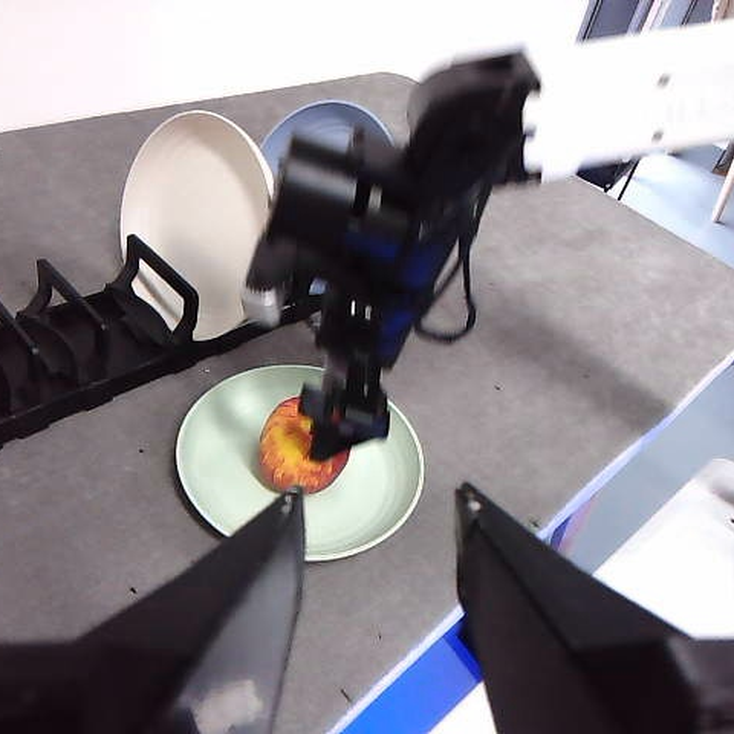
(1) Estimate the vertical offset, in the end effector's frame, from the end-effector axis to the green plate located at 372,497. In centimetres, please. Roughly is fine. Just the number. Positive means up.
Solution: -23
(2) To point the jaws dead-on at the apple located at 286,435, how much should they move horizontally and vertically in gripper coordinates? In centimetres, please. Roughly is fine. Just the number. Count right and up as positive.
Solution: -7, -15
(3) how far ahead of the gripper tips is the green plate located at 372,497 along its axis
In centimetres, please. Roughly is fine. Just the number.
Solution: 39
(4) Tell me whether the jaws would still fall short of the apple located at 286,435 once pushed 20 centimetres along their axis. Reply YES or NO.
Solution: YES.
